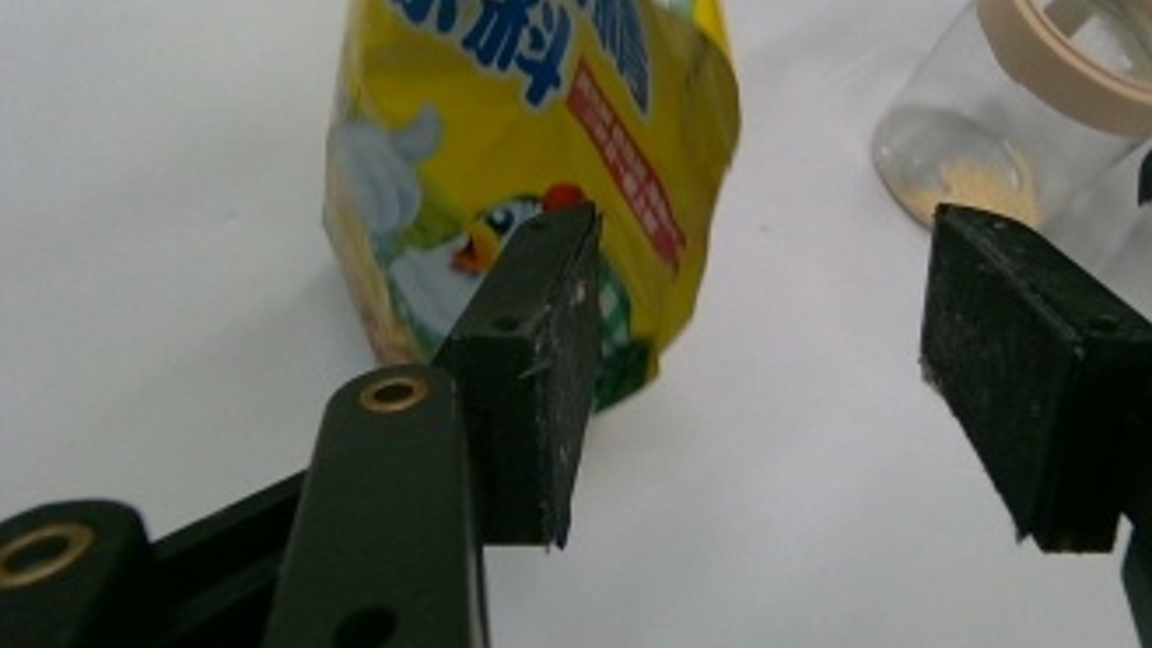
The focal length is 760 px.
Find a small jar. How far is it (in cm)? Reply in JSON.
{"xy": [1062, 68], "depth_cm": 23.2}
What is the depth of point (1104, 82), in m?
0.230
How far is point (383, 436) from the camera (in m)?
0.065
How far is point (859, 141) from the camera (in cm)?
32.0
